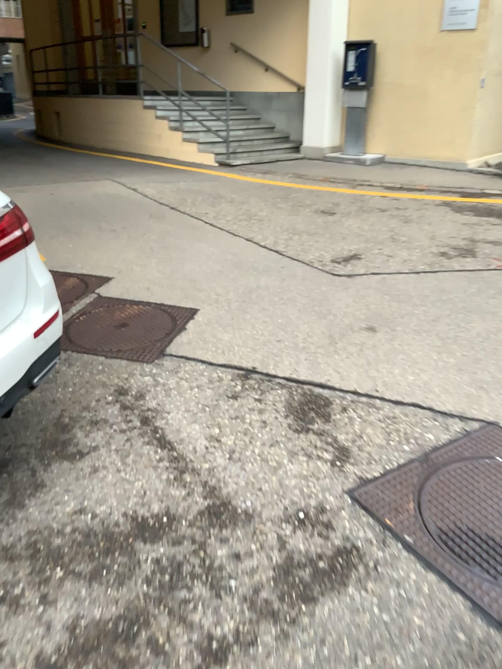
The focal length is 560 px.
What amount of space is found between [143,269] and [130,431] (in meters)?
1.99

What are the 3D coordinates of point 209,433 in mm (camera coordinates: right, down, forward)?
(-170, 446, 2330)

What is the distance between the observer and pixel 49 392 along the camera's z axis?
2598 millimetres

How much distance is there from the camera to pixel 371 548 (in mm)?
1774

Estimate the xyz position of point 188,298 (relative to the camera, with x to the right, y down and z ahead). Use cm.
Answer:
(-40, -19, 364)

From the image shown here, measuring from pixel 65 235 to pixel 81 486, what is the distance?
10.5 feet

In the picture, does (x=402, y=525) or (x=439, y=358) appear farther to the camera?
(x=439, y=358)

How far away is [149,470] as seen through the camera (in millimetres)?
2109

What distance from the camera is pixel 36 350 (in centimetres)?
196

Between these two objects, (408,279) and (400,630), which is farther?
(408,279)

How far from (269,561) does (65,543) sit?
65cm

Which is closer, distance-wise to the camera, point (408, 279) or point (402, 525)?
point (402, 525)

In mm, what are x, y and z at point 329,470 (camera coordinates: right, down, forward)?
(303, 547, 2127)

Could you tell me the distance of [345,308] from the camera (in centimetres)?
355

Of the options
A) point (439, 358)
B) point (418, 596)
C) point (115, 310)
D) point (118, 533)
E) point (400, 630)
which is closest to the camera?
point (400, 630)

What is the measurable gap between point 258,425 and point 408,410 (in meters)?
0.68

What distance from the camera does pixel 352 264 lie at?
4.36 metres

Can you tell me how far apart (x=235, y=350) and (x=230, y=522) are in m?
1.24

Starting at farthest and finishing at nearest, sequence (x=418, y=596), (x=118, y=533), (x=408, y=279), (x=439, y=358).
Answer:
(x=408, y=279) > (x=439, y=358) > (x=118, y=533) > (x=418, y=596)

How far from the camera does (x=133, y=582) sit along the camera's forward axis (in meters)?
1.64

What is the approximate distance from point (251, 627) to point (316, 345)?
1.74 m

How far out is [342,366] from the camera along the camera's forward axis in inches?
112

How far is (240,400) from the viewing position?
2.57m
